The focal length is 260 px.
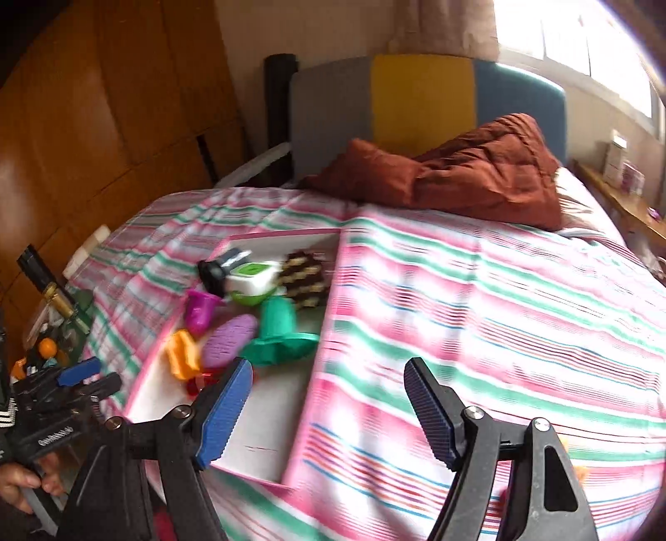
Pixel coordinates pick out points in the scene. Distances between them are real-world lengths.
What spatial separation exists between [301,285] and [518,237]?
352mm

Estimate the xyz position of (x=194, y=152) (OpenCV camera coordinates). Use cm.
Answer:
(-67.7, -70.3, 103.3)

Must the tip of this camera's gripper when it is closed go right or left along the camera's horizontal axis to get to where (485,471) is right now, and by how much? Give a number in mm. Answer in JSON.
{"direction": "right", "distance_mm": 42}

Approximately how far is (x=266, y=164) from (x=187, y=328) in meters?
0.845

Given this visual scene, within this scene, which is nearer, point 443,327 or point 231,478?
point 231,478

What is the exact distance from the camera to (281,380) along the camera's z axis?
0.223 m

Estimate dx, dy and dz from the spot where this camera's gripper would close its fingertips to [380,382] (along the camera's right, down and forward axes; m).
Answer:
(0.046, 0.045, 0.084)

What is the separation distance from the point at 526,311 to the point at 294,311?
0.907 ft

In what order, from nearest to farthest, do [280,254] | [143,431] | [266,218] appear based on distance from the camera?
[143,431] → [280,254] → [266,218]

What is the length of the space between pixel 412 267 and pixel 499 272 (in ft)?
0.409

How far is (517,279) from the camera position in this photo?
10.69 inches

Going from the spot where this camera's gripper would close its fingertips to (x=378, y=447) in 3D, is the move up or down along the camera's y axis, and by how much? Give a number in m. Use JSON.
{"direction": "down", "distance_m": 0.087}

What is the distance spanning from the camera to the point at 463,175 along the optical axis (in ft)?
1.143

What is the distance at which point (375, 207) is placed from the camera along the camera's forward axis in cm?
41.4

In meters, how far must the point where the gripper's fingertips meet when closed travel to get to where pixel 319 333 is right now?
0.125

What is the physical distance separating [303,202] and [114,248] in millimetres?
611

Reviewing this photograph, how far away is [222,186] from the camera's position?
74.6 cm

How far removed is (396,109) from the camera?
0.722 metres

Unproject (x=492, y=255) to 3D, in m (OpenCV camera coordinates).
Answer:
(0.234, -0.050, 0.306)

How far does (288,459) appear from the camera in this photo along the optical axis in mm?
169

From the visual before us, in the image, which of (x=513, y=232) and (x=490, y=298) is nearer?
(x=490, y=298)

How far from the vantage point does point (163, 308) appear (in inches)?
13.00

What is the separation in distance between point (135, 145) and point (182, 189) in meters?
0.358

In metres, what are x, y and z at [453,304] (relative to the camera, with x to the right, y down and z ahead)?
(0.142, 0.015, 0.262)

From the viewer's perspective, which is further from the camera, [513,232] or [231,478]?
[513,232]

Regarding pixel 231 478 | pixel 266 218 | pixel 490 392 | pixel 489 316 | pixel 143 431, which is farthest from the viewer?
pixel 266 218

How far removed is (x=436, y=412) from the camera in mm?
79
